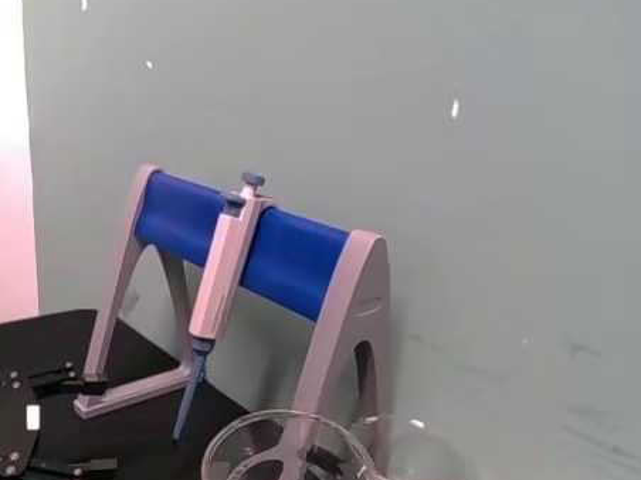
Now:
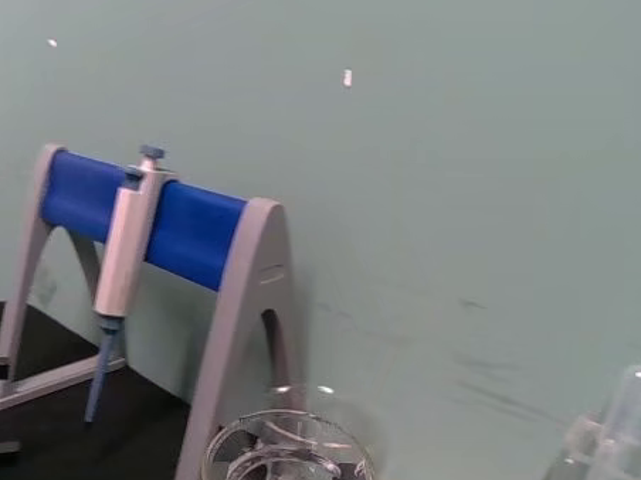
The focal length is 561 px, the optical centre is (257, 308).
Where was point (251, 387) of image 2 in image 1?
[339, 414]
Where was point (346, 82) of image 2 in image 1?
[453, 113]
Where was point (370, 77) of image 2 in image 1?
[481, 108]
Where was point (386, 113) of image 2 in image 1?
[496, 146]
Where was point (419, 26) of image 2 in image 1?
[537, 58]
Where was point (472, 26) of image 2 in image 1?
[599, 59]
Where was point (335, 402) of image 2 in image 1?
[424, 437]
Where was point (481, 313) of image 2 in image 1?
[592, 357]
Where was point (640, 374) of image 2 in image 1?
out of view
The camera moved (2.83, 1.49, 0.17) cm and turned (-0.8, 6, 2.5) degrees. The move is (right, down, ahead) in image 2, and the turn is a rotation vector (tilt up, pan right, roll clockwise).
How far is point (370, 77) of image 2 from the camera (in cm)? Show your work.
Match in image 1: (481, 108)
Lens distortion: small
With the camera's turn undone = (481, 108) rotated by (0.8, -6, -2.5) degrees = (408, 98)
Shift in x = 408 − 370 = 38 px
Pixels from centre = 408 − 257 = 151 px
Depth = (focal length × move right − pixels from centre × move ahead) ÷ shift = (561 × 2.83 − 151 × 0.17) ÷ 38 = (1587.63 − 25.67) ÷ 38 = 1561.96 ÷ 38 = 41.1 cm
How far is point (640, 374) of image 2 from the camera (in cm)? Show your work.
Match in image 1: out of view, so can't triangulate
Depth ≈ 33.3 cm
